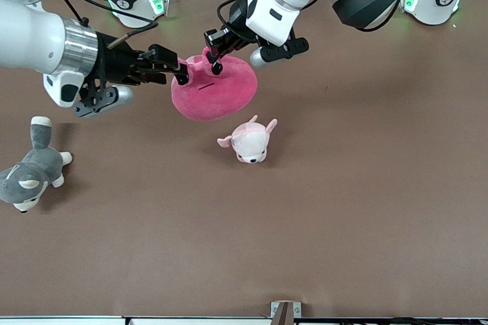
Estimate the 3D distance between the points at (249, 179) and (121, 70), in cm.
59.2
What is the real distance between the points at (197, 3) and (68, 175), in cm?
73.6
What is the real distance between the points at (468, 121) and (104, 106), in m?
1.050
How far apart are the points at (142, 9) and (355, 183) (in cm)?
91.9
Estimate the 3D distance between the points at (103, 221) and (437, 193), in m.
0.987
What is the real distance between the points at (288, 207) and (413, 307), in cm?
42.8
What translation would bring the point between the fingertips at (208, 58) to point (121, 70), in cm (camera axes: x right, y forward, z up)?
-11.4, -12.5, -4.5
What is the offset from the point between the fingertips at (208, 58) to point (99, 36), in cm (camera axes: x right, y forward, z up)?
-14.1, -14.2, 0.4
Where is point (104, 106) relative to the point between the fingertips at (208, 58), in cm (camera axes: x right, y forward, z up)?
-12.7, -15.5, -10.6
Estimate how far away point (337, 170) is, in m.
1.099
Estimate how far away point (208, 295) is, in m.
0.981
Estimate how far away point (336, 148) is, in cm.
112.5
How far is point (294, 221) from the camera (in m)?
1.048
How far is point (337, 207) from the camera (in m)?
1.060
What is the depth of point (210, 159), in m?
1.120
